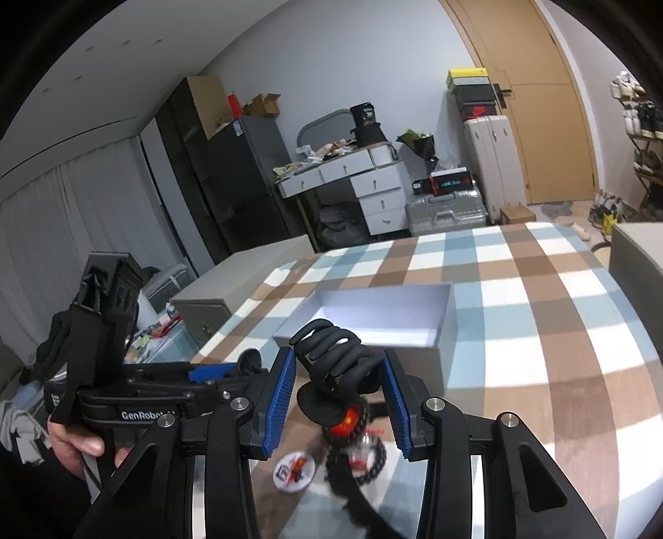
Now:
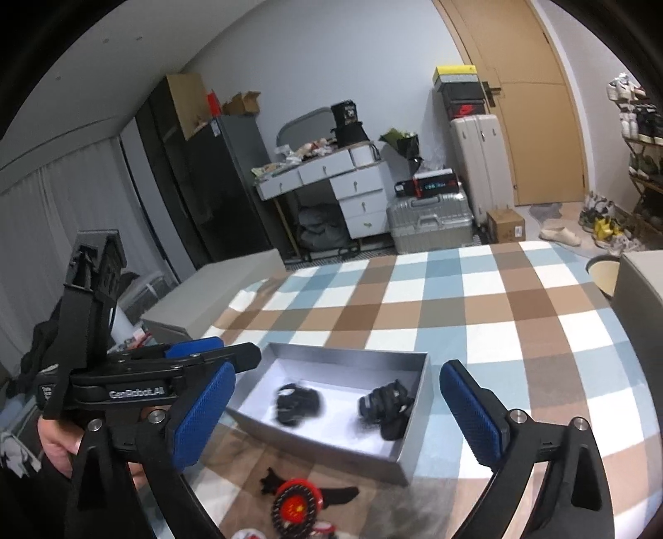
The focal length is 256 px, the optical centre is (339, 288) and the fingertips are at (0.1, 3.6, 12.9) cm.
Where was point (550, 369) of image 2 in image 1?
[553, 308]
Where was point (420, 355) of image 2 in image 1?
[445, 285]
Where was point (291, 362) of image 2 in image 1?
[333, 308]
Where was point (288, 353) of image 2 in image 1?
[332, 299]
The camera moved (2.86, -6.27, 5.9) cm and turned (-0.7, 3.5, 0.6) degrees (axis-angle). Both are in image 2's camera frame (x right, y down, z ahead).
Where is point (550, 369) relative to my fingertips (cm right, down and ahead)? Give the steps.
In image 1: (553, 308)
Lens distortion: too large to triangulate
Estimated depth ≈ 18.2 cm
Right of the camera ≈ 21.4 cm
Down from the camera ≈ 8.2 cm
Offset = (right, down, depth) − fingertips = (21.4, 8.2, 18.2) − (0.1, 3.6, 12.9) = (21.3, 4.6, 5.3) cm
If I closed now, would that point be between the fingertips? no
